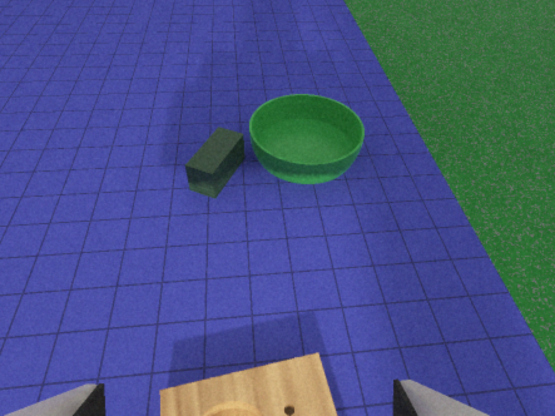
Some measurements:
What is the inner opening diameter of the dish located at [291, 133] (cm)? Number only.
9

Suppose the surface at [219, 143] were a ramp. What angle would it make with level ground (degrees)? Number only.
0

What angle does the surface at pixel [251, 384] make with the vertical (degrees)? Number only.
90

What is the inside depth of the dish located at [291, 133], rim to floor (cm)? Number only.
2

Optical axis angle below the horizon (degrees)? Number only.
49

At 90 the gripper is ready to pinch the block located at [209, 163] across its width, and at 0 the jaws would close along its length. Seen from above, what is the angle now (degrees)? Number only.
67

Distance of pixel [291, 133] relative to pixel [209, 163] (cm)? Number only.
9

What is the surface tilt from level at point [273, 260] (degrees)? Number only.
0

